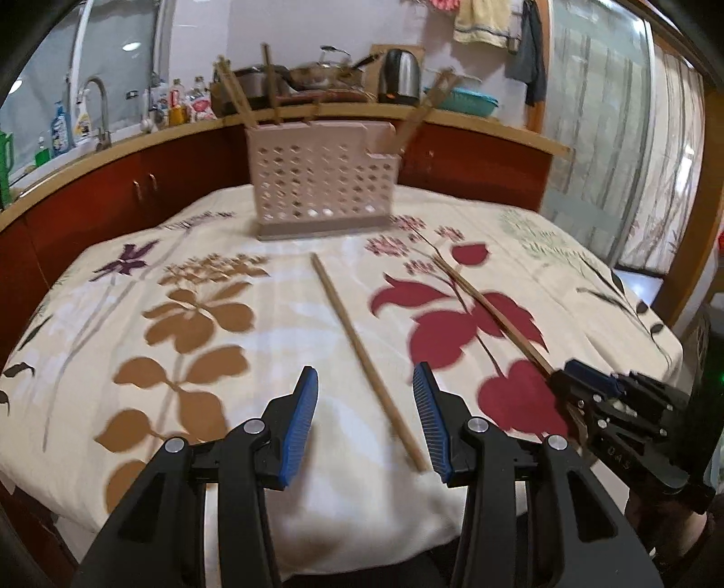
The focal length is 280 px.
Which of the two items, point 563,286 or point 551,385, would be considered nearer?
point 551,385

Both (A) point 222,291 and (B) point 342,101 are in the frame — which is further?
(B) point 342,101

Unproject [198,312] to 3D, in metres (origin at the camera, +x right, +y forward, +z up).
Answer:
(-0.155, 0.227, -0.008)

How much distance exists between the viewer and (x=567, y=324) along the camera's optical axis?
237 mm

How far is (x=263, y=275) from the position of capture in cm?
27.7

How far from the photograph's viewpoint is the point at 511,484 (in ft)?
0.167

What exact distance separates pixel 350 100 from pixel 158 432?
1.098 metres

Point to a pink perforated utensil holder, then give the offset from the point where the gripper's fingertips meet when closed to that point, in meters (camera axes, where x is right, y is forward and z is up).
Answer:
(321,180), offset (-0.050, 0.173, 0.181)

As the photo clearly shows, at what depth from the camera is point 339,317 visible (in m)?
0.233

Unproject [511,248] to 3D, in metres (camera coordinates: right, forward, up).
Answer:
(0.220, 0.365, 0.083)

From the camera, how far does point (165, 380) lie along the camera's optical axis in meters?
0.167

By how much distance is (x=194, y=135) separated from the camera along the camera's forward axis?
0.687 meters

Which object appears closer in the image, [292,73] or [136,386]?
[136,386]

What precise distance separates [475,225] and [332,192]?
0.243 metres

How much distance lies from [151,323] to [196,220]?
0.258 m

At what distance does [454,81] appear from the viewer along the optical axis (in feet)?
0.708

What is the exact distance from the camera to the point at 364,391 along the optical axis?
0.178m

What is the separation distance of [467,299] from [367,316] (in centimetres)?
10.5
